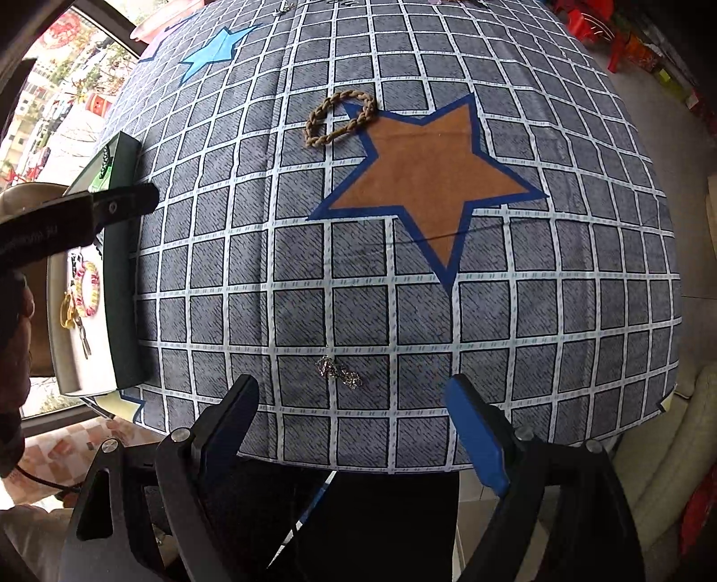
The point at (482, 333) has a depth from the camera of 15.8cm.
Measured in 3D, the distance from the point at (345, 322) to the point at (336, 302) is 1.3cm.
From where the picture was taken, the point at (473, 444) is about 8.1cm away.
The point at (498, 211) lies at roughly 15.6cm from the camera.
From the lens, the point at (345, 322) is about 17.2cm away.
